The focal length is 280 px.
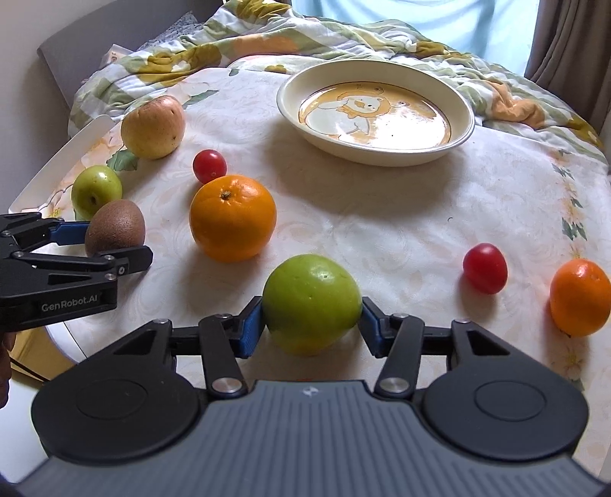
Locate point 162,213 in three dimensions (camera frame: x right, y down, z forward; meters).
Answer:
(-0.125, -0.019, 0.220)

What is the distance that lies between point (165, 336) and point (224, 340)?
0.74 inches

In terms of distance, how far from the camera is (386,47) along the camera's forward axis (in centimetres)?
82.8

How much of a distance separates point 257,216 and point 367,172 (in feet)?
0.36

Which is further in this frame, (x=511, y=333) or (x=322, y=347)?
(x=511, y=333)

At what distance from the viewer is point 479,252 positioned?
0.519 ft

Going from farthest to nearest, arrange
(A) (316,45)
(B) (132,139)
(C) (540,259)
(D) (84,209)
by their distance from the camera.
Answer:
(A) (316,45) → (B) (132,139) → (D) (84,209) → (C) (540,259)

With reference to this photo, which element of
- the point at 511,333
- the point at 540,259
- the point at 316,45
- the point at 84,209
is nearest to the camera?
the point at 511,333

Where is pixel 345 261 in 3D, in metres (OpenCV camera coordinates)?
(0.023, 0.017, 0.184)

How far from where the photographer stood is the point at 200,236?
0.17 meters

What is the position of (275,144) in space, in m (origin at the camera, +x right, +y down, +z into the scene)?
(-0.032, -0.085, 0.258)

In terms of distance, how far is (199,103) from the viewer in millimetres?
327

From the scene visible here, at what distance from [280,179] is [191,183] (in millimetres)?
82

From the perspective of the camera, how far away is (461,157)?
23.8 centimetres

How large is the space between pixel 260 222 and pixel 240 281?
0.04m

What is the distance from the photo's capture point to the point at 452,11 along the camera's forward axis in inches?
35.58

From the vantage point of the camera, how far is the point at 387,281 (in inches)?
6.85

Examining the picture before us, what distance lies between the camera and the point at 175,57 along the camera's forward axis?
2.690 ft

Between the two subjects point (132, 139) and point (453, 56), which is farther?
point (453, 56)

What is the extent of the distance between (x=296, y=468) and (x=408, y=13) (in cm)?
158.3

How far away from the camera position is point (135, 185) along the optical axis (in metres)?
0.24

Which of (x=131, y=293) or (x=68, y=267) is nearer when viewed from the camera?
(x=68, y=267)

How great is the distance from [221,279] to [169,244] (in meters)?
0.06
